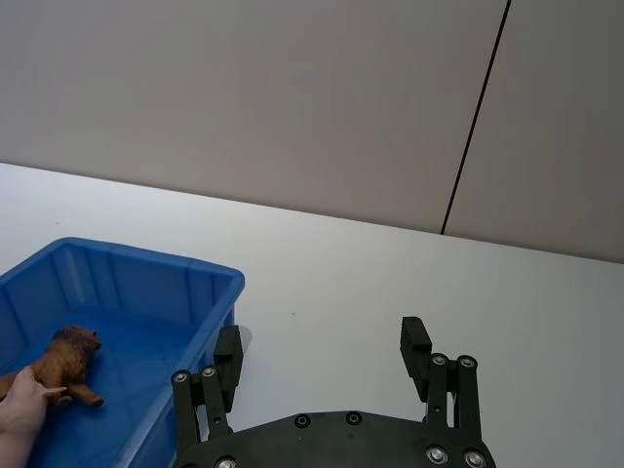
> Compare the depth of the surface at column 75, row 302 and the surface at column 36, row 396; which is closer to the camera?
The surface at column 36, row 396.
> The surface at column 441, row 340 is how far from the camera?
About 37.9 centimetres.
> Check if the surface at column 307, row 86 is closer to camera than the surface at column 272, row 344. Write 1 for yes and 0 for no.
0
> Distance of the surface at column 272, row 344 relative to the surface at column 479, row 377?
About 19.0 centimetres.
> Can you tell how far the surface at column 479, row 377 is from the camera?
About 34.3 centimetres.
